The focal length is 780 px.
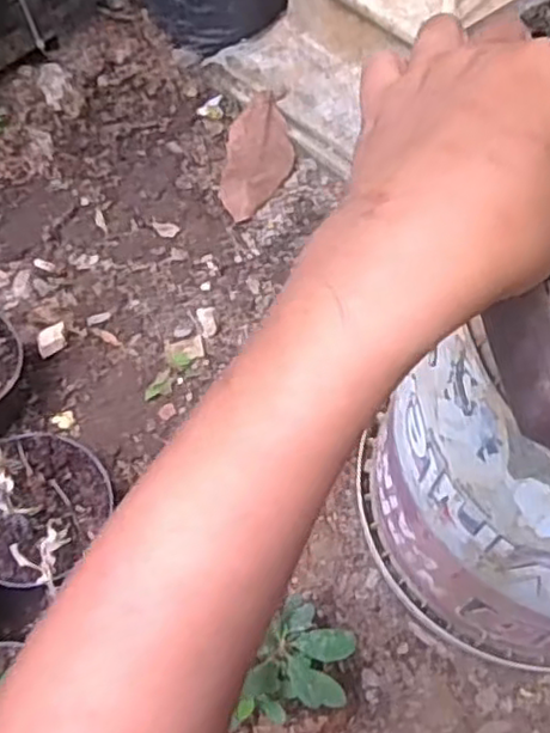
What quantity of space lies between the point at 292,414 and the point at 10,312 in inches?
26.29

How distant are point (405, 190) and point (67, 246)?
0.68m

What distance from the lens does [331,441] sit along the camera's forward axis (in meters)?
0.21

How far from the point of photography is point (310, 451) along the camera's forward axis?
210mm

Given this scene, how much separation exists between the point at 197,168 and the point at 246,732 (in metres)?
0.60

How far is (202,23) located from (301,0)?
4.79 inches

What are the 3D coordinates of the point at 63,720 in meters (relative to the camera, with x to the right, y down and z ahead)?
(-0.061, 0.103, 0.229)

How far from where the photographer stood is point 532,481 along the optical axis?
0.38m

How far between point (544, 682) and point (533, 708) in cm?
2.4

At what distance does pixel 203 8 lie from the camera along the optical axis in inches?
34.89

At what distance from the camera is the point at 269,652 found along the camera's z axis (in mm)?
524

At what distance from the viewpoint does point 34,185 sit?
87.7cm

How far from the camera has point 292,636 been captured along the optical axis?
0.53 meters

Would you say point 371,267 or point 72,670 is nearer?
point 371,267

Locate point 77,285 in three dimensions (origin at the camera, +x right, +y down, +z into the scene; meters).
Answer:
(-0.201, -0.082, 0.829)

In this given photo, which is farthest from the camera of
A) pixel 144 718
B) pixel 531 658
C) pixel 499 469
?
pixel 531 658

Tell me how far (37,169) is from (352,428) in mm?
769

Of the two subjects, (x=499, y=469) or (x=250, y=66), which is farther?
(x=250, y=66)

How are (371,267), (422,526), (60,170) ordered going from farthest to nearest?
(60,170)
(422,526)
(371,267)

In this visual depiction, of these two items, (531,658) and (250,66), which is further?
(250,66)

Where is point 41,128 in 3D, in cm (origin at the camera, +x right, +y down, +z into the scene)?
(-25.8, -26.4, 91.1)

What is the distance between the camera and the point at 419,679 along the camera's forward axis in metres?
0.64

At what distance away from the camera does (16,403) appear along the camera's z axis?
2.500 ft
